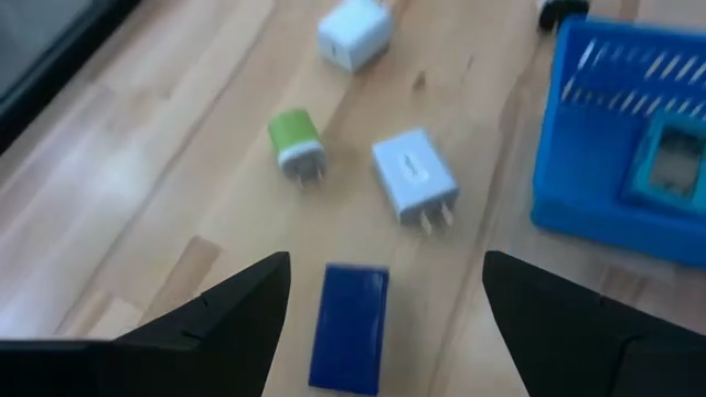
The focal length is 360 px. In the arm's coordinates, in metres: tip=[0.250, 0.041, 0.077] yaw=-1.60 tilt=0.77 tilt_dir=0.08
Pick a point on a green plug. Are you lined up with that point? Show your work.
Green plug: pixel (295, 140)
Where the gripper would land, going straight down: (395, 305)
Error right in the image ≈ -0.054 m
Error up in the image ≈ 0.091 m
Image right, in the arm's axes = (cos(yaw), sin(yaw)) = (cos(-1.60), sin(-1.60)) = (-0.029, -1.000)
Image up, in the arm's axes = (-sin(yaw), cos(yaw)) = (1.000, -0.029)
Move = error right · image right + error up · image up = -0.054 · (-0.029, -1.000) + 0.091 · (1.000, -0.029) = (0.093, 0.051) m
Goal = tip + move = (0.250, 0.041) + (0.093, 0.051) = (0.343, 0.092) m
Length of the move = √(0.093² + 0.051²) = 0.106 m
Lined up (within 0.02 m)? 0.106 ≥ 0.02, so no
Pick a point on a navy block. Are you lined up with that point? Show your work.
Navy block: pixel (350, 326)
Where the gripper would land, going straight down: (395, 305)
Error right in the image ≈ -0.023 m
Error up in the image ≈ -0.013 m
Image right, in the arm's axes = (cos(yaw), sin(yaw)) = (cos(-1.60), sin(-1.60)) = (-0.029, -1.000)
Image up, in the arm's axes = (-sin(yaw), cos(yaw)) = (1.000, -0.029)
Move = error right · image right + error up · image up = -0.023 · (-0.029, -1.000) + (-0.013) · (1.000, -0.029) = (-0.012, 0.023) m
Goal = tip + move = (0.250, 0.041) + (-0.012, 0.023) = (0.238, 0.064) m
Length of the move = √((-0.012)² + 0.023²) = 0.026 m
Lined up (within 0.02 m)? 0.026 ≥ 0.02, so no
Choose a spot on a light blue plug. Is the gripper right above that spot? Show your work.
Light blue plug: pixel (416, 178)
Where the gripper would land, going straight down: (395, 305)
Error right in the image ≈ 0.015 m
Error up in the image ≈ 0.064 m
Image right, in the arm's axes = (cos(yaw), sin(yaw)) = (cos(-1.60), sin(-1.60)) = (-0.029, -1.000)
Image up, in the arm's axes = (-sin(yaw), cos(yaw)) = (1.000, -0.029)
Move = error right · image right + error up · image up = 0.015 · (-0.029, -1.000) + 0.064 · (1.000, -0.029) = (0.064, -0.017) m
Goal = tip + move = (0.250, 0.041) + (0.064, -0.017) = (0.314, 0.024) m
Length of the move = √(0.064² + (-0.017)²) = 0.066 m
Lined up (within 0.02 m)? 0.066 ≥ 0.02, so no
